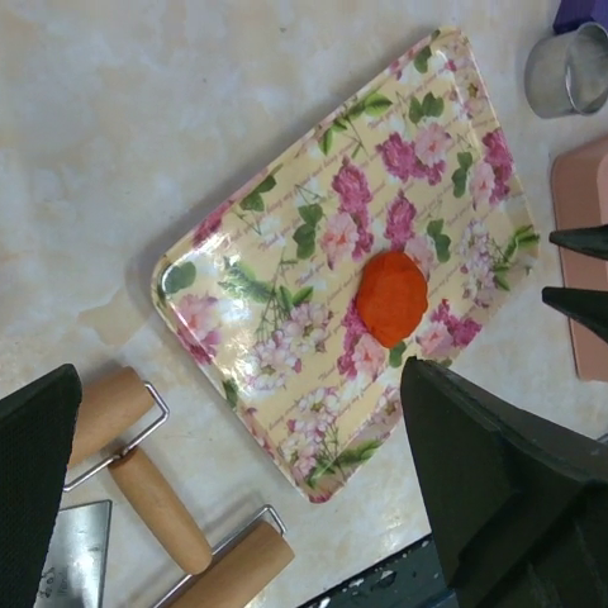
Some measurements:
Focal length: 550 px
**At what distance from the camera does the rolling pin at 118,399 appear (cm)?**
28.4 centimetres.

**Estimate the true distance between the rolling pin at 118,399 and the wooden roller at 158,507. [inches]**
2.8 inches.

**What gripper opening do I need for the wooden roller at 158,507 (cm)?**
2.2 centimetres.

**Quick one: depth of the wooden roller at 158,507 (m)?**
0.307 metres.

